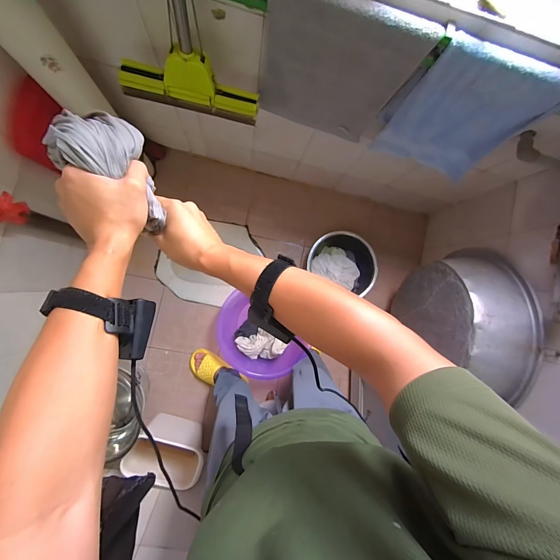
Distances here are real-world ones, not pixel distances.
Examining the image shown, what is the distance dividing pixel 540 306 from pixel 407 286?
0.46m

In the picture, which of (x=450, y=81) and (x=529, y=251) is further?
(x=529, y=251)

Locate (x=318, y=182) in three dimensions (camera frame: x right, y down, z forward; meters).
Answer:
(0.188, -0.467, 1.384)

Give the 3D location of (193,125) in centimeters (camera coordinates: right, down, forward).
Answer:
(-35.9, -64.4, 120.4)

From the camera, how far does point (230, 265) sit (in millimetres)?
348

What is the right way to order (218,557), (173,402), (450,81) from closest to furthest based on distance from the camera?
(218,557)
(450,81)
(173,402)

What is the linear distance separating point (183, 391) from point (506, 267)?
135.5cm

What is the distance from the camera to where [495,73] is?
0.59 m

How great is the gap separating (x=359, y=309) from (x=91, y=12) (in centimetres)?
94.1

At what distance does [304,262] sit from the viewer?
1.40 meters

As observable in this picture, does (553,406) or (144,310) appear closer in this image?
(144,310)

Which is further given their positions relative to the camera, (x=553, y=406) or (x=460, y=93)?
(x=553, y=406)

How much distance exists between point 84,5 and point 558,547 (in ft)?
3.64

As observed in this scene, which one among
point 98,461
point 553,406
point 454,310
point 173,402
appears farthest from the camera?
point 173,402

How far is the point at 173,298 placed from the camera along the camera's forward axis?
135.8cm

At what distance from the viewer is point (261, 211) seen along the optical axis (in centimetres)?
139.4

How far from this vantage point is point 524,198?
960 millimetres

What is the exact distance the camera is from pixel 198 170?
4.579 ft

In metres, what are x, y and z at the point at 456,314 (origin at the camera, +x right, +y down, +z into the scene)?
(0.573, 0.112, 0.941)

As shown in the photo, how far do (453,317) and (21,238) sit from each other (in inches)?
52.15

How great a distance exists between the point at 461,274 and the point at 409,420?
0.93m

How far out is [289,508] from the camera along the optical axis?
1.063ft

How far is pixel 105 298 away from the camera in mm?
289
